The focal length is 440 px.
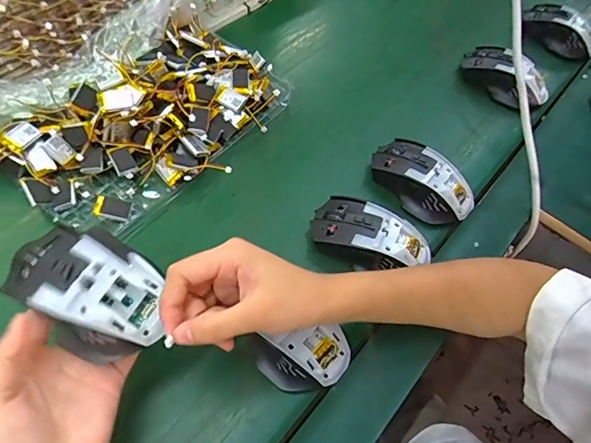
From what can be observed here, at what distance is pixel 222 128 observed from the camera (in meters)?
0.48

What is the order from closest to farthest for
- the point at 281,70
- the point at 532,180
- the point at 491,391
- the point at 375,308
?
the point at 375,308, the point at 532,180, the point at 281,70, the point at 491,391

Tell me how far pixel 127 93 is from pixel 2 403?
300 mm

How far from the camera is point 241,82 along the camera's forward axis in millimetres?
497

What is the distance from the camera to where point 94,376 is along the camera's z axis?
29.8 centimetres

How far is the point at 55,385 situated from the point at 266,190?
10.68 inches

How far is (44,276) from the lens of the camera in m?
0.28

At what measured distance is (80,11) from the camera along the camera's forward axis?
480 mm

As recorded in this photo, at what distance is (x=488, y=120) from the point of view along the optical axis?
55.4 centimetres

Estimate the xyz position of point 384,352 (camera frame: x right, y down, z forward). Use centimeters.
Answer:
(7.4, 10.9, 36.3)

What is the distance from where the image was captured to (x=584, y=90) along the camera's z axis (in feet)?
1.85

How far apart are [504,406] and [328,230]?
0.94 metres

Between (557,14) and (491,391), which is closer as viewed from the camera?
(557,14)

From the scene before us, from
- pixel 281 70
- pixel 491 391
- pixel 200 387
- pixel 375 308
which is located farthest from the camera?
pixel 491 391

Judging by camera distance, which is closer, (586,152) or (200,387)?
(200,387)

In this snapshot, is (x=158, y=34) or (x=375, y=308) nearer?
(x=375, y=308)

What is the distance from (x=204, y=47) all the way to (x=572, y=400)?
0.50 meters

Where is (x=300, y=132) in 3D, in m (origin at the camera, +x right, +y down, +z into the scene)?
(0.006, -0.108, 0.536)

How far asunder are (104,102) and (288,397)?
0.33m

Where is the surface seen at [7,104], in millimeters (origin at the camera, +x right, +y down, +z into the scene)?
(-275, -112, 437)

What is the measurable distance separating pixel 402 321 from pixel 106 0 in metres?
0.46

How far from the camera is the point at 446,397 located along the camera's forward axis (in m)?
1.09

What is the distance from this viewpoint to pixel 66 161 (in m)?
0.45
